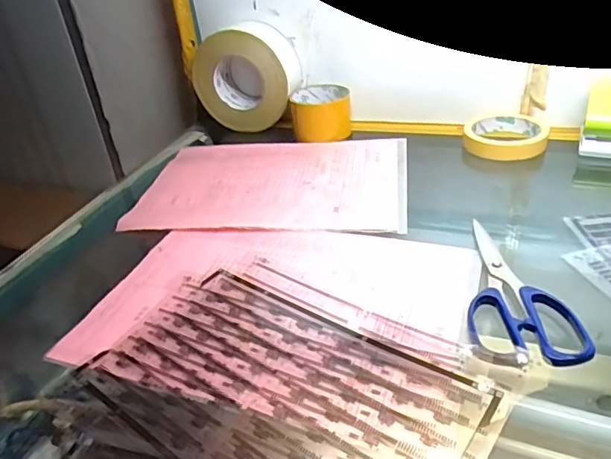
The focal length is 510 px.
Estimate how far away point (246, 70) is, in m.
0.69
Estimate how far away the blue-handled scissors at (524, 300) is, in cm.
40.2
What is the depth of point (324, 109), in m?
0.68
